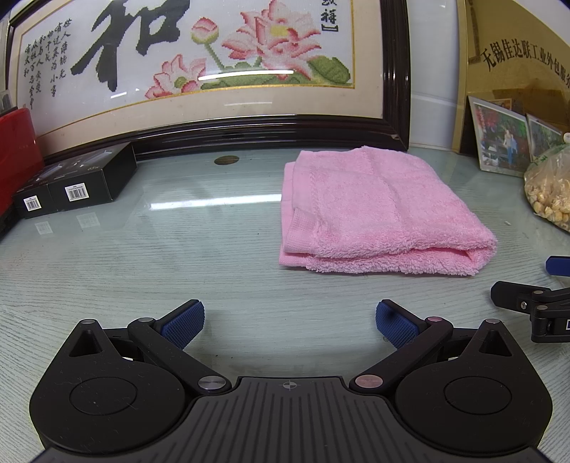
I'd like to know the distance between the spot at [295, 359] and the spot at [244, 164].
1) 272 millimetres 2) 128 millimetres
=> 1
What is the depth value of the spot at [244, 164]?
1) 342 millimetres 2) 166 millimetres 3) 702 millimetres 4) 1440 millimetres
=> 1
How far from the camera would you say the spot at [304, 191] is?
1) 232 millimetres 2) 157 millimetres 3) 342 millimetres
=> 1
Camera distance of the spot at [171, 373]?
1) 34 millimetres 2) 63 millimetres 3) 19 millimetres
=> 2
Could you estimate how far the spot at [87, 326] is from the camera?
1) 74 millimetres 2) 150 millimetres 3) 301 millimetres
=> 1
